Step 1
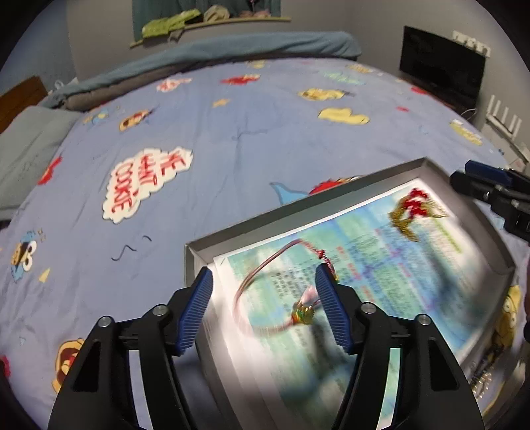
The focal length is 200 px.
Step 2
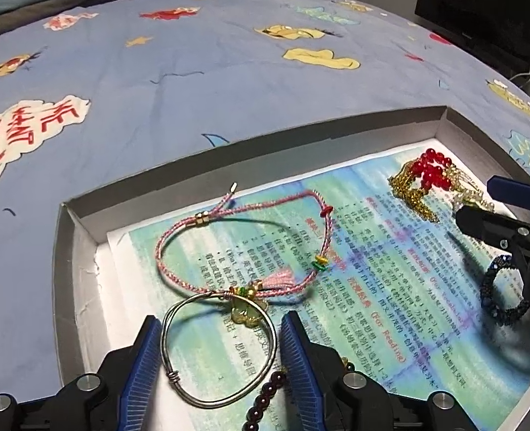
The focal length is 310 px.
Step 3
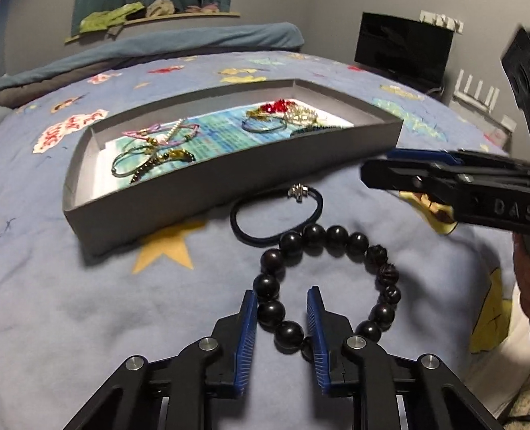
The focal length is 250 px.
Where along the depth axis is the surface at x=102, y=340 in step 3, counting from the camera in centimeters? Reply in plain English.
The camera's distance to the surface at x=102, y=340 in step 3 comes out to 9.5 cm.
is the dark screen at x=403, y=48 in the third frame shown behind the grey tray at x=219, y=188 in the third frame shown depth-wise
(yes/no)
Yes
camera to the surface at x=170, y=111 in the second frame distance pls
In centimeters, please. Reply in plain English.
Measured from the camera, the surface at x=170, y=111 in the second frame is 24.6 cm away.
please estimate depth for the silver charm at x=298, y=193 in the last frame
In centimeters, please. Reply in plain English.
The camera is separated from the silver charm at x=298, y=193 in the last frame by 16.7 cm.
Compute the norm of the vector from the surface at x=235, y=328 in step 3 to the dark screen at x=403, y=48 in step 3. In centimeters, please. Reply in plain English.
The vector from the surface at x=235, y=328 in step 3 to the dark screen at x=403, y=48 in step 3 has a length of 176.4 cm.
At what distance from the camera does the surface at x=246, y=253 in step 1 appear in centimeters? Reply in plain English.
The distance from the camera to the surface at x=246, y=253 in step 1 is 17.5 cm.
